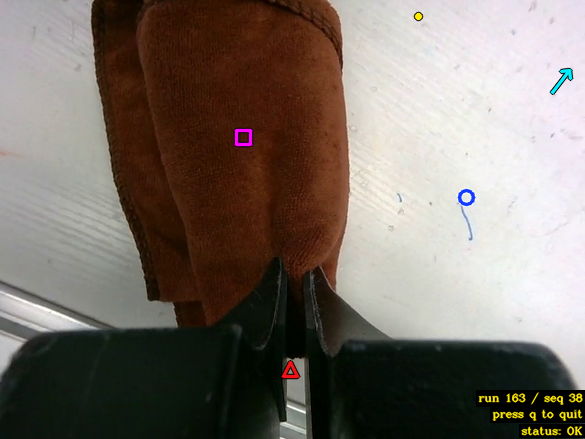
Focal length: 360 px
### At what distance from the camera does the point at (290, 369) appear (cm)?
19.9 centimetres

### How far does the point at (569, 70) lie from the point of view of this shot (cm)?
21.9 centimetres

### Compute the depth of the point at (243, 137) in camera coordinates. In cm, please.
15.2 centimetres

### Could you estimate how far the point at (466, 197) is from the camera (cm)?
21.1 centimetres

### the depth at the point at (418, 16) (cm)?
20.0 centimetres

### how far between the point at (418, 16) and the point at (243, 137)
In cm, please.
13.0 centimetres

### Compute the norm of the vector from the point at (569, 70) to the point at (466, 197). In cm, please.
10.4 centimetres

